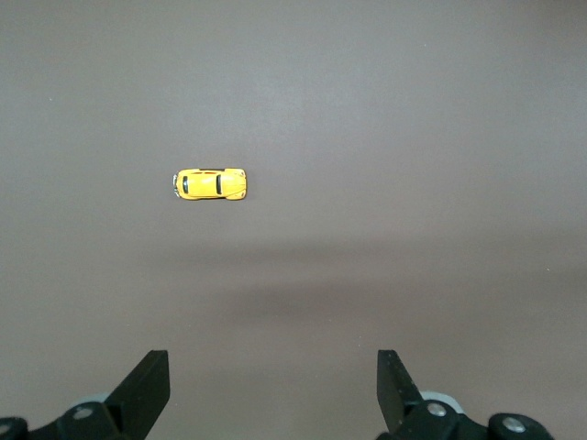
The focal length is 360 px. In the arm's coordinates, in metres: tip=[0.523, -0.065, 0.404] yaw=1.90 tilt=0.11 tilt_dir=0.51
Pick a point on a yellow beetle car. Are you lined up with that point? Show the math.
Yellow beetle car: pixel (211, 184)
Where the gripper would land: (284, 213)
Error right in the picture ≈ -0.108 m
Error up in the picture ≈ 0.052 m
Picture right, in the arm's axes = (cos(yaw), sin(yaw)) = (cos(1.90), sin(1.90)) = (-0.323, 0.946)
Picture up, in the arm's axes = (-sin(yaw), cos(yaw)) = (-0.946, -0.323)
Move = error right * picture right + error up * picture up = -0.108 * (-0.323, 0.946) + 0.052 * (-0.946, -0.323) = (-0.014, -0.119) m
Target = tip + move = (0.523, -0.065) + (-0.014, -0.119) = (0.509, -0.184) m
Distance to move = sqrt((-0.014)^2 + (-0.119)^2) = 0.120 m
Lined up (within 0.02 m)? 0.120 >= 0.02, so no
